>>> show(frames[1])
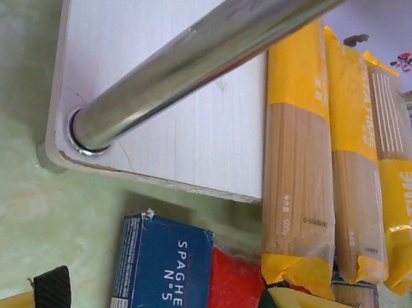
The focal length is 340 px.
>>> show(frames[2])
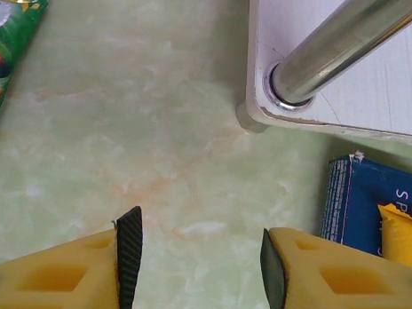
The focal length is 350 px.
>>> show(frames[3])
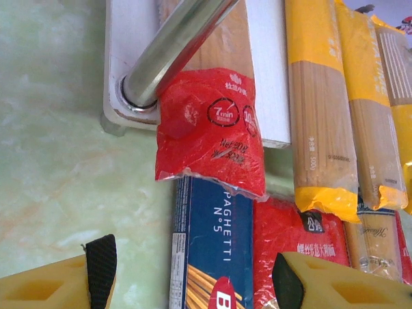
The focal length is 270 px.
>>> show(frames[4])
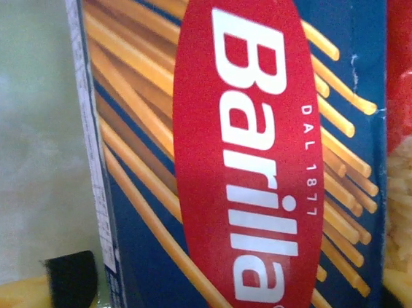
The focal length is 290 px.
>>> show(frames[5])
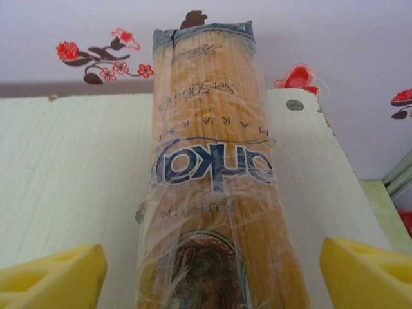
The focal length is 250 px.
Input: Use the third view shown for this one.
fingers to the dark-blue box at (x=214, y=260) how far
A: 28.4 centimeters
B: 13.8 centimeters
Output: B
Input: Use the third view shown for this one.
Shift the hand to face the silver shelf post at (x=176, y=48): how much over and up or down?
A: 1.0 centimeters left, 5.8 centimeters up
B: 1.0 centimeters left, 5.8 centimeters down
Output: A
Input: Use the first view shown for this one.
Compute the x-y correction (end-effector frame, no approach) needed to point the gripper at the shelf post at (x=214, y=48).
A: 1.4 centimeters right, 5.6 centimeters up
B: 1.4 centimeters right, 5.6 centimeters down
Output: A
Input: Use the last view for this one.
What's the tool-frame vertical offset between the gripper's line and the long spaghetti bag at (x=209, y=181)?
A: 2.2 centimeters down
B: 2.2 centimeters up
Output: B
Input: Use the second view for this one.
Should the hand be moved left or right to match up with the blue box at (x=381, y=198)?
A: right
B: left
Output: A
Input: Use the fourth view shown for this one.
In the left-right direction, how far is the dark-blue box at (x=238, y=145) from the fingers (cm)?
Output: 0.2 centimeters right.
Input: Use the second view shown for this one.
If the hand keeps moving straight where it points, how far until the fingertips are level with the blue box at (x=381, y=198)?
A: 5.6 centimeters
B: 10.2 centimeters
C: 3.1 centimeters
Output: B
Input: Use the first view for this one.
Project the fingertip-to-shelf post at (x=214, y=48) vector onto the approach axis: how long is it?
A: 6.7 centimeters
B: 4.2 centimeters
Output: B
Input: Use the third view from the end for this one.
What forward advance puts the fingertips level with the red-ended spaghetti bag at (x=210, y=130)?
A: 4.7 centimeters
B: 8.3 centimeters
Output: B
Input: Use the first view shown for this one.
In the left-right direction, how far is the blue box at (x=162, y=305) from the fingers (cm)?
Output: 0.3 centimeters left.
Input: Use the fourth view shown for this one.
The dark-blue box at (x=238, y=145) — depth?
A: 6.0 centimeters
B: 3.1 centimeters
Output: A
